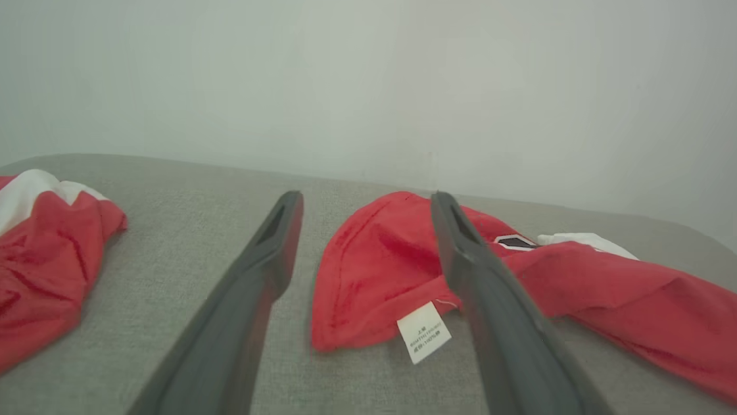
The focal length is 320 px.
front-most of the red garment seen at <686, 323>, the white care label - The white care label.
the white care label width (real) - 1.0 inches.
